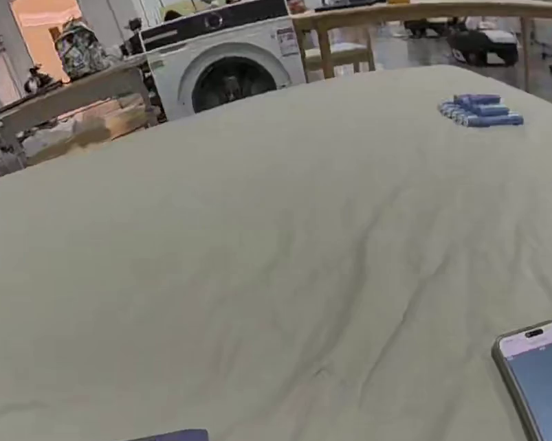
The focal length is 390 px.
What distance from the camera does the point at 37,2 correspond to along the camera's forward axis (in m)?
5.041

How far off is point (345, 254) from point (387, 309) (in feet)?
0.276

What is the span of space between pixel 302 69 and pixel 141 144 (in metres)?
0.883

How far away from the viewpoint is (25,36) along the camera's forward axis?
5174 millimetres

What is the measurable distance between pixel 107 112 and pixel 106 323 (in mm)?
2032

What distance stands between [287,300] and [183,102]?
54.02 inches

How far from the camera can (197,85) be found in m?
1.530

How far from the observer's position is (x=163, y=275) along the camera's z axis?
40.6cm

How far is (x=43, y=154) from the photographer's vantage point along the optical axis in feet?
5.929

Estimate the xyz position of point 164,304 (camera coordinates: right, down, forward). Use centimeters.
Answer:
(-10.7, 8.2, 36.2)

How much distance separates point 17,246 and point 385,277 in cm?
55.2

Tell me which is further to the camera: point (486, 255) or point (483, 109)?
point (483, 109)

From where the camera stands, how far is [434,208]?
43.2 centimetres

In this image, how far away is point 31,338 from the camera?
1.108ft

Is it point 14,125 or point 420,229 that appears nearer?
point 420,229

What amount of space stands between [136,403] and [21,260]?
1.206ft

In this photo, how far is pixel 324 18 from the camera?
1.468 metres

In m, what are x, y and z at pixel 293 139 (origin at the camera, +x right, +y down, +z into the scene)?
(0.034, -0.143, 0.699)

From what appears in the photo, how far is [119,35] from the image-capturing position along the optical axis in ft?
18.142

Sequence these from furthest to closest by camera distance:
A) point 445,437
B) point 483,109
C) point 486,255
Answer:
point 483,109
point 486,255
point 445,437

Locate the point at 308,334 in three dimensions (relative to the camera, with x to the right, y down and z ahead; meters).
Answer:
(0.029, 0.089, 0.306)

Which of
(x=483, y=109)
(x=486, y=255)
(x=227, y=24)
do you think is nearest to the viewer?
(x=486, y=255)

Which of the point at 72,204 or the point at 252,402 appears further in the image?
the point at 72,204
